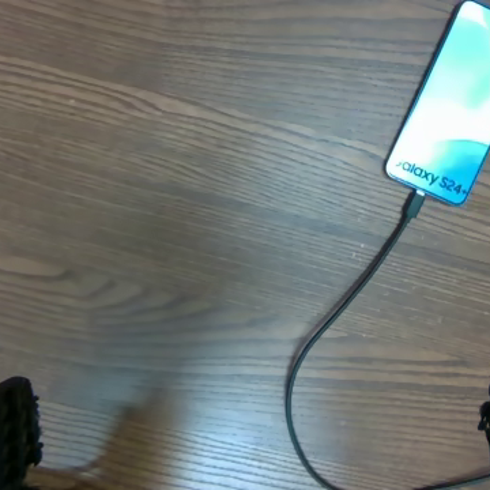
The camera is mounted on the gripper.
To bring the tool in line with the phone at (489, 46), nudge it right.
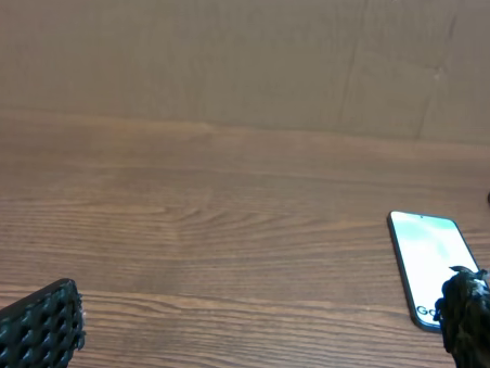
To bring the tool in line with the phone at (429, 243), nudge it right.
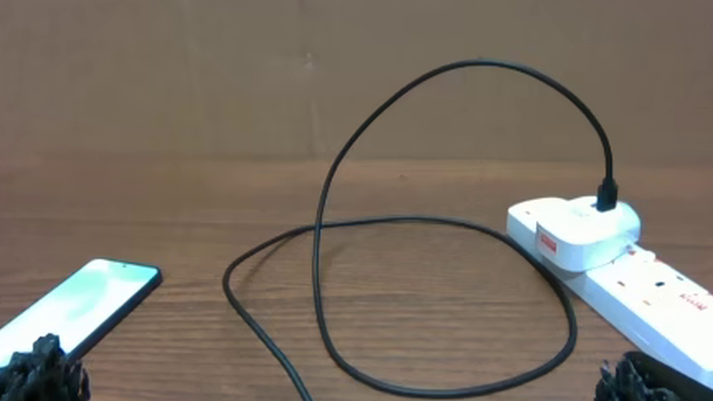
To bring the tool in line with the phone at (81, 309), nudge it left.
